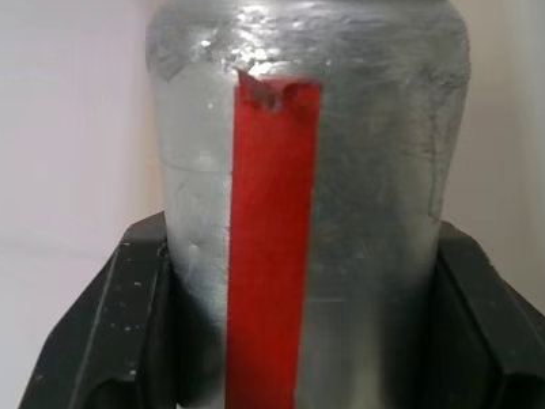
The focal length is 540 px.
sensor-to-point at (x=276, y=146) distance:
5.8 centimeters
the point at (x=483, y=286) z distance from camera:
7.0 centimeters
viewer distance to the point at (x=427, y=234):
6.8 centimeters
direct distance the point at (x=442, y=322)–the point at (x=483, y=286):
0.7 centimeters
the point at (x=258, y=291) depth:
6.3 centimeters
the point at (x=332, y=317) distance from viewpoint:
6.5 centimeters
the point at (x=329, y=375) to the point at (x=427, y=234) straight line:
2.2 centimeters
